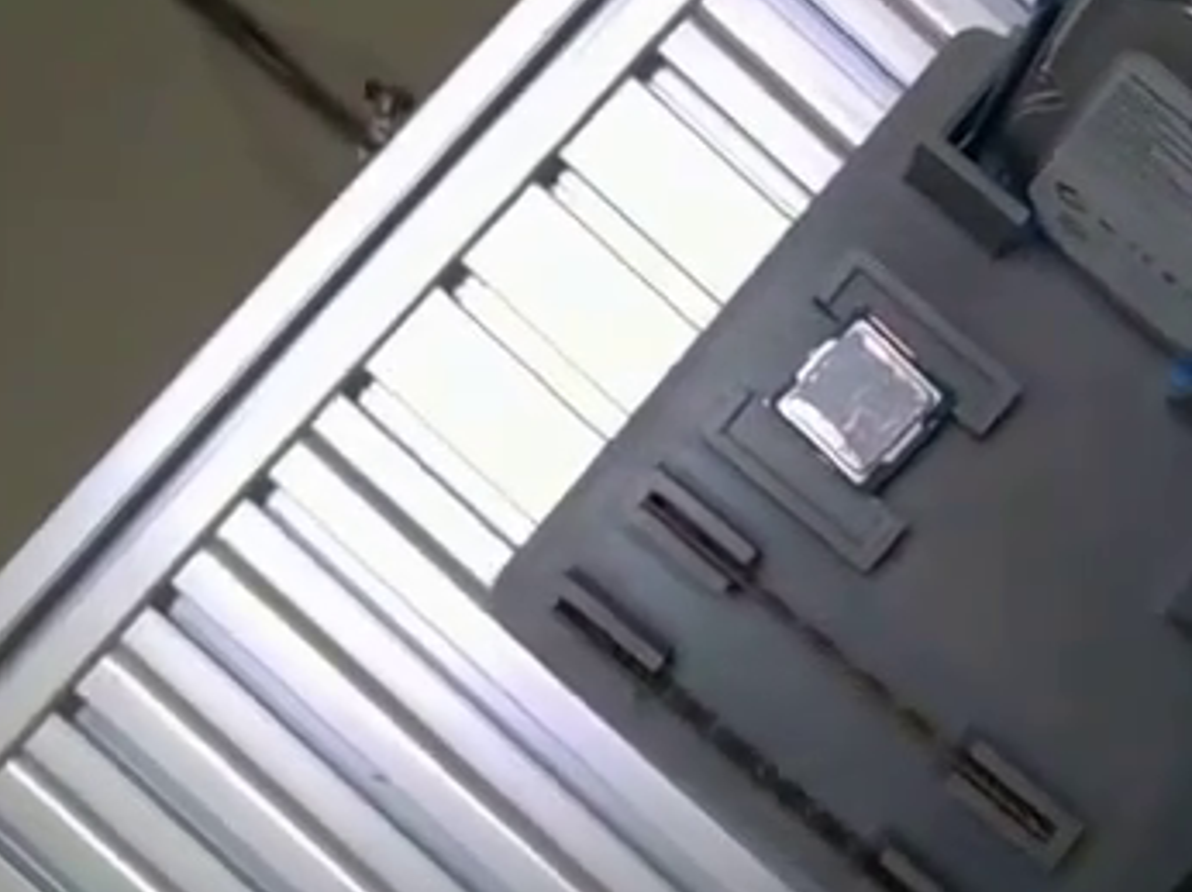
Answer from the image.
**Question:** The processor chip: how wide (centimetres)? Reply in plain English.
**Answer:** 3.4 cm

